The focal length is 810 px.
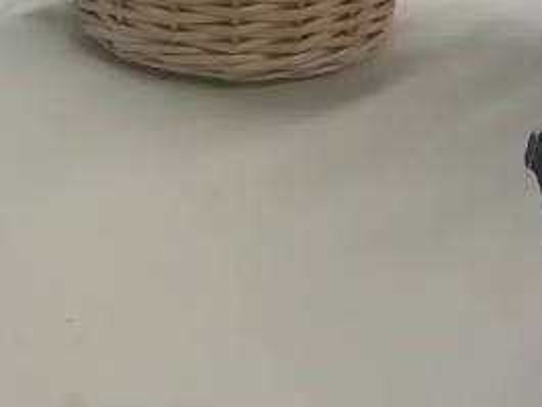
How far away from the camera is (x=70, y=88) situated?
0.41 m

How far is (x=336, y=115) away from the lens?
41.9 cm

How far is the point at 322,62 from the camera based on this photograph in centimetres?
43.2

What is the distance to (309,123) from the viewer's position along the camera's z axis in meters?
0.41

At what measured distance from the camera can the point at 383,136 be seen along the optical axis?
409 millimetres

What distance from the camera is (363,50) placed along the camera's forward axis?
0.45 meters

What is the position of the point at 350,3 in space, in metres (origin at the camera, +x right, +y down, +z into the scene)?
(0.041, -0.103, 0.415)

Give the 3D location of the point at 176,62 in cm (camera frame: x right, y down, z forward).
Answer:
(-5.0, -7.5, 42.3)

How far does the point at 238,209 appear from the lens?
348 millimetres

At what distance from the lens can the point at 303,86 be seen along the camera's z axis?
438mm

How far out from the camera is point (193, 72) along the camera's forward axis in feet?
1.40
